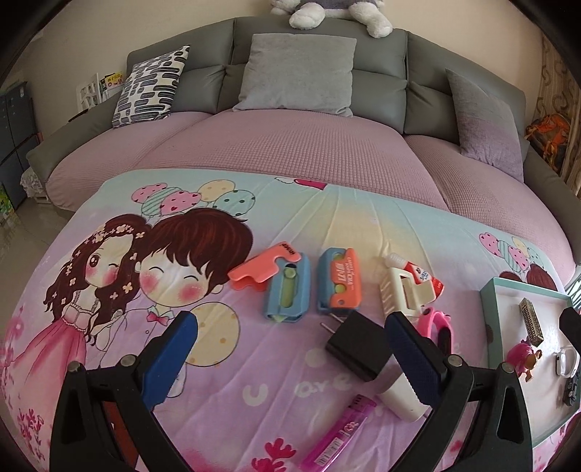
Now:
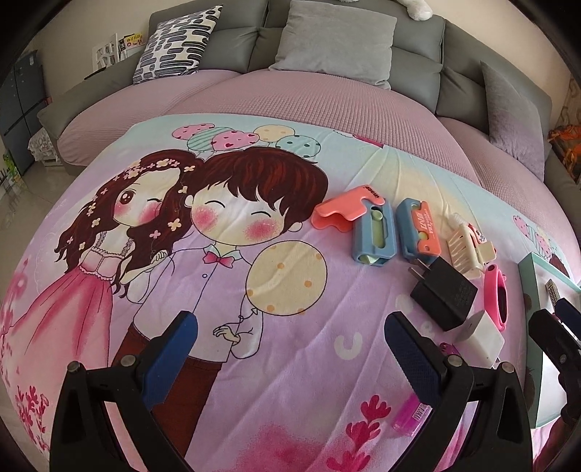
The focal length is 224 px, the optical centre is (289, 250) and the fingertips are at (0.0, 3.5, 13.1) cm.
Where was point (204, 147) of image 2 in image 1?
[154, 211]
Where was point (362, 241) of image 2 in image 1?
[268, 302]
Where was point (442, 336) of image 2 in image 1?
[362, 386]
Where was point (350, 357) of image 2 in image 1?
[255, 404]
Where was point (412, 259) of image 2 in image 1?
[327, 313]
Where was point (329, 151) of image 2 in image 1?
[263, 205]
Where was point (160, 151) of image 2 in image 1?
[120, 215]
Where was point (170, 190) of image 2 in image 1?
[124, 256]
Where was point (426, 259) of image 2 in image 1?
[341, 312]
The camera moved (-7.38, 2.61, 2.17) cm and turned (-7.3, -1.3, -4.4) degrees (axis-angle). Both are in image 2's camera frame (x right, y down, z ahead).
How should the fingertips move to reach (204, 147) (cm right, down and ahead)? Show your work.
In image 1: (154, 211)
Lens distortion: too large to triangulate
Depth by eye ≈ 24.9 cm
Right of the camera ≈ -10.8 cm
Down from the camera ≈ -13.2 cm
Offset = (right, down, depth) - fingertips = (-10.8, -13.2, 24.9) - (0.0, 3.5, 13.1) = (-10.8, -16.7, 11.8) cm
Would closing now pinch that exact spot? no
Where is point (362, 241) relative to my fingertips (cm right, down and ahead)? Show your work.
In image 1: (268, 302)
Lens distortion: small
Corrected for the turn = (268, 302) rotated by (7.3, 1.3, 4.4) degrees = (271, 271)
Disparity in x = 271 - 362 = -91 px
Pixels from centre = 271 - 289 = -18 px
Depth = (focal length · move right - pixels from centre · move ahead) / disparity = (224 · (-7.38) - (-18) · 2.17) / (-91) = (-1653.12 - (-39.06)) / (-91) = -1614.06 / (-91) = 17.7 cm
Right of the camera ≈ 6.0 cm
Down from the camera ≈ -0.7 cm
Offset = (right, down, depth) - fingertips = (6.0, -0.7, 17.7) - (0.0, 3.5, 13.1) = (6.0, -4.2, 4.6) cm
Would closing now pinch that exact spot? no
